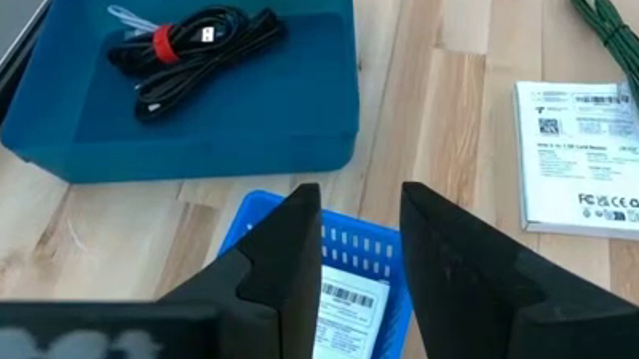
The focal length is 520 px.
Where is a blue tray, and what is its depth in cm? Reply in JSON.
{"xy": [203, 144], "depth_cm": 35.3}
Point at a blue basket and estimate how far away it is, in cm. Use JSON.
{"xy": [358, 241], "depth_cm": 31.1}
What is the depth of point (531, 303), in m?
0.060
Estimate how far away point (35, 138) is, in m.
0.390
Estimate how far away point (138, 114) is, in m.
0.430
